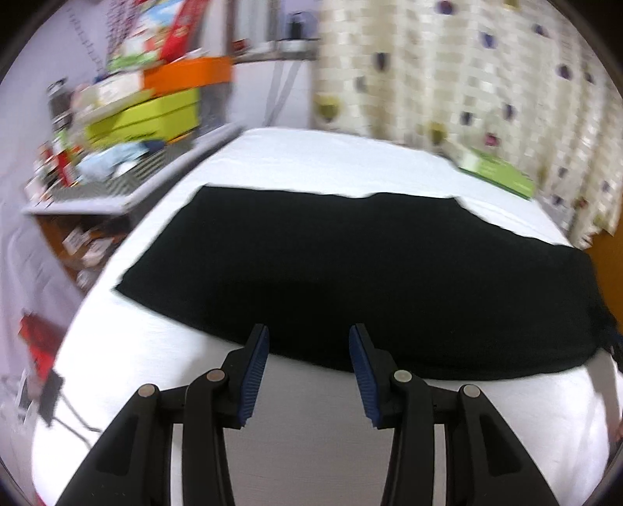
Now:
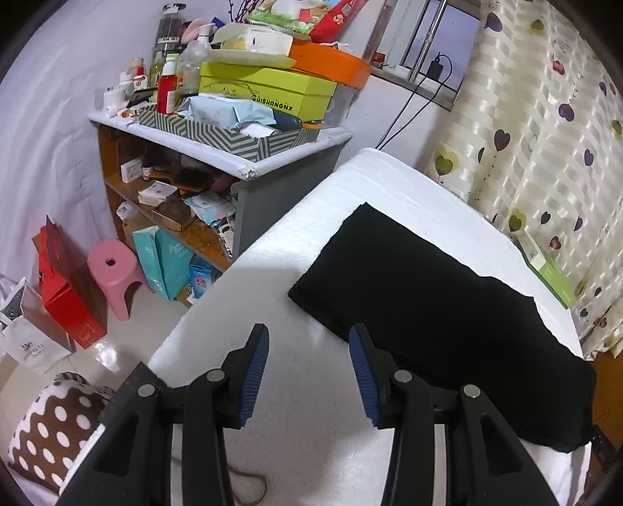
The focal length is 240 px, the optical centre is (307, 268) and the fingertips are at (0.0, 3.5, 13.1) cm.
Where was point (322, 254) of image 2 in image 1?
[148, 249]
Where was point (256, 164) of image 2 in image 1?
[130, 195]
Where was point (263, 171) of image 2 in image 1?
[140, 199]
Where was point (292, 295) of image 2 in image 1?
[122, 290]
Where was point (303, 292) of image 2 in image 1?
[126, 285]
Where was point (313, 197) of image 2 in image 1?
[161, 201]
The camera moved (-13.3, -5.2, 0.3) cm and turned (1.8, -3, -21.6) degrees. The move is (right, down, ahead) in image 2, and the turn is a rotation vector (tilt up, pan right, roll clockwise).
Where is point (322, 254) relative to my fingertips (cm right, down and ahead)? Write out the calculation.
Same point in image 1: (148, 249)
Lens distortion: too large to triangulate
Estimated depth ≈ 19.0 cm
Right of the camera = (x - centre x) · depth / focal length = (322 - 307) · 19.0 / 240 = 1.2 cm
Down from the camera = (y - centre y) · depth / focal length = (254 - 268) · 19.0 / 240 = -1.1 cm
From the fingertips = (right, down, depth) - fingertips = (1.2, -1.1, 19.0) - (0.0, 3.5, 13.1) = (1.2, -4.6, 5.9) cm
If I closed now, would that point be between the fingertips? no
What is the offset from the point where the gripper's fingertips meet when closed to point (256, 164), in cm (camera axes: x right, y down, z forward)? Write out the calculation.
Same point in image 1: (130, 195)
Lens distortion: too large to triangulate
Estimated depth ≈ 30.2 cm
Right of the camera ≈ -6.9 cm
Down from the camera ≈ -14.3 cm
From the fingertips = (right, down, depth) - fingertips = (-6.9, -14.3, 30.2) - (0.0, 3.5, 13.1) = (-6.9, -17.8, 17.1) cm
If I closed now, would that point be between the fingertips? no
